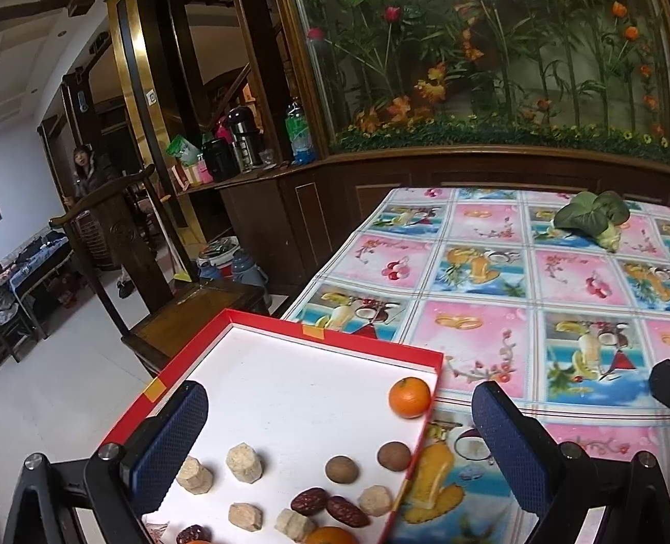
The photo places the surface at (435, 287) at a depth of 0.4 metres.
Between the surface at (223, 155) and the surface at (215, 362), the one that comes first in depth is the surface at (215, 362).
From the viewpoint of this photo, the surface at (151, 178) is 2.0 metres away.
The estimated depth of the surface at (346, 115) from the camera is 1.4 metres.
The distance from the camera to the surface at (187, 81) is 1.7 metres.
